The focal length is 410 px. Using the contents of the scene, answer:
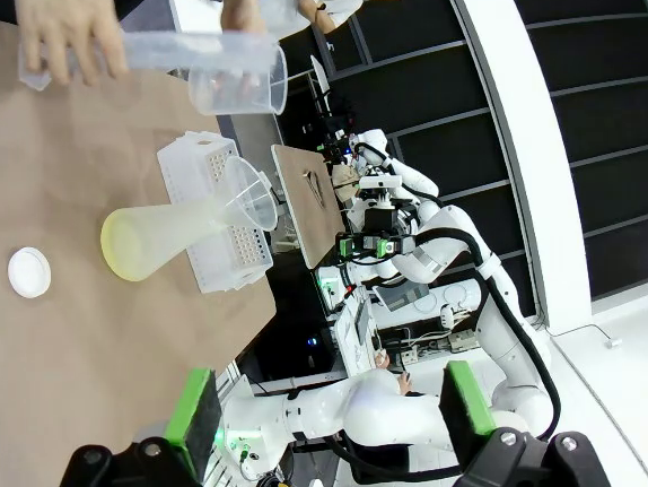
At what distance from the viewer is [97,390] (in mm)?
408

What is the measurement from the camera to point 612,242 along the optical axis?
3937 millimetres

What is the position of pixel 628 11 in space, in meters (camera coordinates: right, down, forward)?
(3.642, -2.866, 3.362)

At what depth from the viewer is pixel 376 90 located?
440.5cm

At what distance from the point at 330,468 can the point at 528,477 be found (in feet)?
11.362

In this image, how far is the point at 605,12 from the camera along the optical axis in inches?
135.82

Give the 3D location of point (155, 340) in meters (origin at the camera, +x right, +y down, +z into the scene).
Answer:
(-0.244, 0.138, 0.545)

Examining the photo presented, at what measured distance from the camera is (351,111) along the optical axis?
4.146m

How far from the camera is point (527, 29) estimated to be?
374.3 cm

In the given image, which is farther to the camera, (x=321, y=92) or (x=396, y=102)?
(x=396, y=102)

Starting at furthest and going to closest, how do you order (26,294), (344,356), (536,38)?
(536,38) → (344,356) → (26,294)

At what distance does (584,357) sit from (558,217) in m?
1.569

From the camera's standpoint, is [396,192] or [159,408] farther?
[396,192]

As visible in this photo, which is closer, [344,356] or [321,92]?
[344,356]

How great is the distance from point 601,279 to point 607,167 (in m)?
1.310

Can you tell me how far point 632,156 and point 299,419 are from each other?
4846 mm

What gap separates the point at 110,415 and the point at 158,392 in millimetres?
105

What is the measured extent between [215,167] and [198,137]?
0.079 m

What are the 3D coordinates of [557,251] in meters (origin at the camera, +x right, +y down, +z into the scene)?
(2.608, 0.066, 4.073)

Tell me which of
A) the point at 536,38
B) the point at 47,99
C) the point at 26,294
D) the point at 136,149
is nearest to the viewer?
the point at 26,294

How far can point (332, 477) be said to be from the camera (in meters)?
3.012

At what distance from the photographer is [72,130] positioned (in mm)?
474

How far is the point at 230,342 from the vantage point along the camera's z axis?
75.6 centimetres
